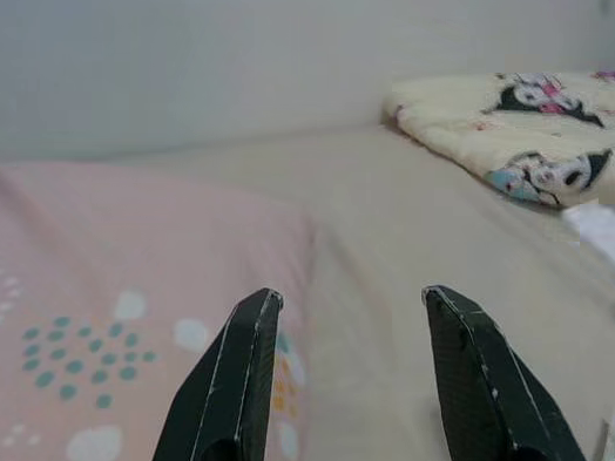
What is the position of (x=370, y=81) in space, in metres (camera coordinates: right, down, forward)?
(0.126, -0.300, 0.941)

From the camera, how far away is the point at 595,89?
0.963m

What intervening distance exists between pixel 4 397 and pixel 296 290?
0.724 feet

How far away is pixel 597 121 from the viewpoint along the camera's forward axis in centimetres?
85.2

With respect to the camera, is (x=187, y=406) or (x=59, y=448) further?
(x=59, y=448)

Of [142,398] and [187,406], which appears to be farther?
[142,398]

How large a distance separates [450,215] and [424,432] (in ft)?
1.177

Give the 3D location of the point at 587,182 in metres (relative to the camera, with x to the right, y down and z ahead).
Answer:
(0.360, -0.062, 0.595)

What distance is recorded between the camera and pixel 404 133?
3.036 feet

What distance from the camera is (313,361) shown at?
41.9cm

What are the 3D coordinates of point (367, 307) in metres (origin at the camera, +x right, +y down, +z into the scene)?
(0.061, 0.078, 0.481)

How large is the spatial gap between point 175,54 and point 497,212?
0.593 metres

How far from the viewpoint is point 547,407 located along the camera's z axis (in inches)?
2.77

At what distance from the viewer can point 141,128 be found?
2.784 feet

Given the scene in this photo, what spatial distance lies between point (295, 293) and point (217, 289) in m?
0.091

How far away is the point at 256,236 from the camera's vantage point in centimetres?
40.9

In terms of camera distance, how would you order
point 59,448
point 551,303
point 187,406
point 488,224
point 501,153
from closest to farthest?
point 187,406, point 59,448, point 551,303, point 488,224, point 501,153

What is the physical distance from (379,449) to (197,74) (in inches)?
27.86

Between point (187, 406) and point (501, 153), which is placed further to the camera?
point (501, 153)

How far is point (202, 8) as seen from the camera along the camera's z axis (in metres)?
0.809

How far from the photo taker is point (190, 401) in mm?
73

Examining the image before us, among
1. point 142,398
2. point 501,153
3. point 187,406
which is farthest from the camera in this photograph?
point 501,153

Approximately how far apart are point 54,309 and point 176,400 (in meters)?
0.208
